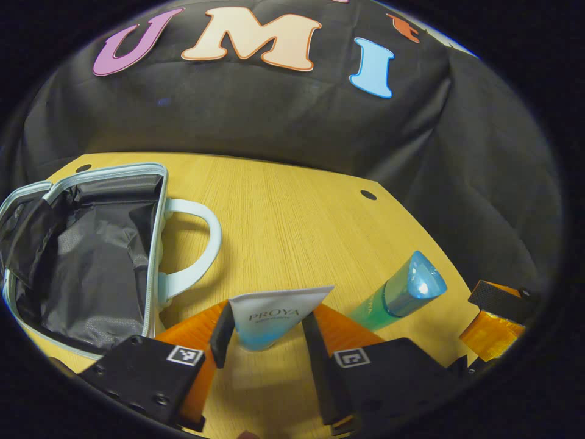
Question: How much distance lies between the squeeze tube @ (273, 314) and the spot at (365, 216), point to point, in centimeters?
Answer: 38.9 centimeters.

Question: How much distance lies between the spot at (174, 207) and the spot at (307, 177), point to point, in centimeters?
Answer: 39.1 centimeters.

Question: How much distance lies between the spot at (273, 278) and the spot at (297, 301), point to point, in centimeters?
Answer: 13.6 centimeters.

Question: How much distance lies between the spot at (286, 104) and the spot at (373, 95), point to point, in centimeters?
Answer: 28.9 centimeters.

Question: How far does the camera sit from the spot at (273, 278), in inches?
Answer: 8.9 inches.

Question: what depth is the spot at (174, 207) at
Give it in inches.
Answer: 8.2 inches.

